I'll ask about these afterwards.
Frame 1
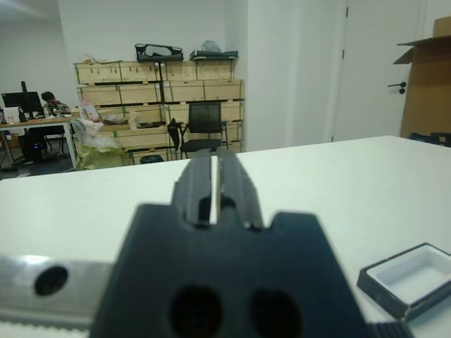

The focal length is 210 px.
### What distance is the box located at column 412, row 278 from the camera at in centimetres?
20 centimeters

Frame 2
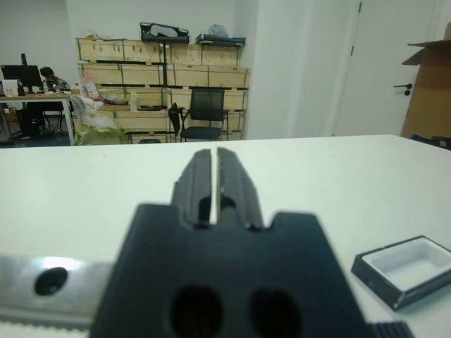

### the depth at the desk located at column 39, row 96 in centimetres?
259 centimeters

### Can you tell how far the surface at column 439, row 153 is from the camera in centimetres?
61 centimeters

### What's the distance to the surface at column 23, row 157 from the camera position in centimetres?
51 centimeters

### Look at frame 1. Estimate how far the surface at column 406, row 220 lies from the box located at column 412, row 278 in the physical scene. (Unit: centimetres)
14 centimeters

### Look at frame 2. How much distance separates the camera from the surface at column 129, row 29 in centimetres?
295 centimeters

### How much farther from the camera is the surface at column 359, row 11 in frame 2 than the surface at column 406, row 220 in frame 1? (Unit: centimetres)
227 centimeters

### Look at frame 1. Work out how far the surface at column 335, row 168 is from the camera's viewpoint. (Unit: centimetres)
53 centimeters

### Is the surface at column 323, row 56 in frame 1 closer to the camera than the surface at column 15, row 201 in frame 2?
No

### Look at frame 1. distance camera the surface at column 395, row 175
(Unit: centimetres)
47 centimeters

